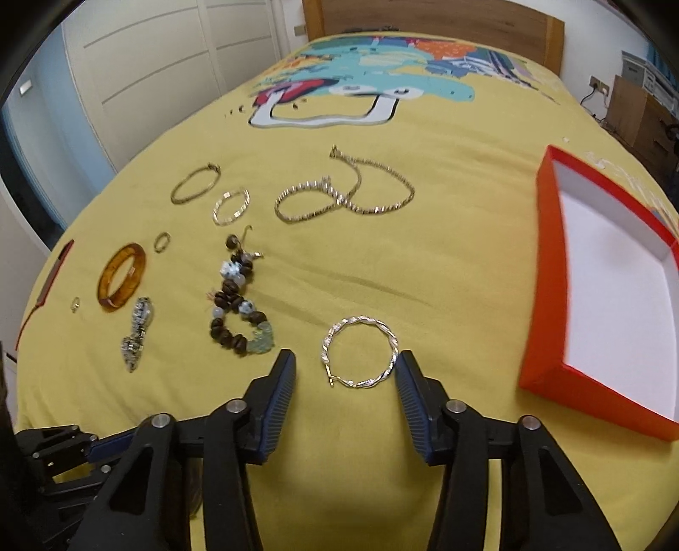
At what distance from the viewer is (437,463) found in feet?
0.207

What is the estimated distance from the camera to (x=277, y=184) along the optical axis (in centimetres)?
21.5

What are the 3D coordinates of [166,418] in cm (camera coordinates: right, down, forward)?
(-5.9, 4.2, 6.3)

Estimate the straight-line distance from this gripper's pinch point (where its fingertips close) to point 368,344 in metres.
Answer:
0.014

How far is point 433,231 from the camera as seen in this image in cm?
16.4

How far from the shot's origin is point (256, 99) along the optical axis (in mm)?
432

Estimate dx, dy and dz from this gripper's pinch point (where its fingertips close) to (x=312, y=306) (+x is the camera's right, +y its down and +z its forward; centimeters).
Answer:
(-2.0, -2.7, 1.9)

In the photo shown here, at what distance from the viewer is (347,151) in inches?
9.03

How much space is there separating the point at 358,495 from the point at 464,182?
0.225 meters

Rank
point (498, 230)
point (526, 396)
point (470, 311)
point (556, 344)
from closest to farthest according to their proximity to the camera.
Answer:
1. point (556, 344)
2. point (526, 396)
3. point (470, 311)
4. point (498, 230)

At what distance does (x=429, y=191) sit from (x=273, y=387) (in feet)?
0.571

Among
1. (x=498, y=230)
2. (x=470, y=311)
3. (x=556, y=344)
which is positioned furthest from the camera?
(x=498, y=230)

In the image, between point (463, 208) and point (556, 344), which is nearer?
point (556, 344)

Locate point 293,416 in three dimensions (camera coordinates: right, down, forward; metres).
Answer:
(-0.026, 0.063, 0.117)

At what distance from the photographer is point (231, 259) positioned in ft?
0.564

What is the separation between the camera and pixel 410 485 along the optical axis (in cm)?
9.1

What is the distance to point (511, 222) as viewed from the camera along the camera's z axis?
16.1cm

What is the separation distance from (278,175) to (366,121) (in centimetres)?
14.0

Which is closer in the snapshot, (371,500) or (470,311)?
(371,500)

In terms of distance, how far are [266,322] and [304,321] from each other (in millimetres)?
23

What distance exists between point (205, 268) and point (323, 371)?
12.1 centimetres

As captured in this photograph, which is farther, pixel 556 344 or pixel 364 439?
pixel 364 439

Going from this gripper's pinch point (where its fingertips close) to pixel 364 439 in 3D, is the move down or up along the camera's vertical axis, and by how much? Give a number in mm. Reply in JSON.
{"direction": "down", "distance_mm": 33}

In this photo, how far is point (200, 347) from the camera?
144 millimetres

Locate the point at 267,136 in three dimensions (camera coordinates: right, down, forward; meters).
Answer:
(-0.100, -0.198, 0.286)

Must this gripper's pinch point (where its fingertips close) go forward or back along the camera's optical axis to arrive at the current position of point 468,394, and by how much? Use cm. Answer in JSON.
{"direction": "back", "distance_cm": 1.9}

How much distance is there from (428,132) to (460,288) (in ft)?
0.658
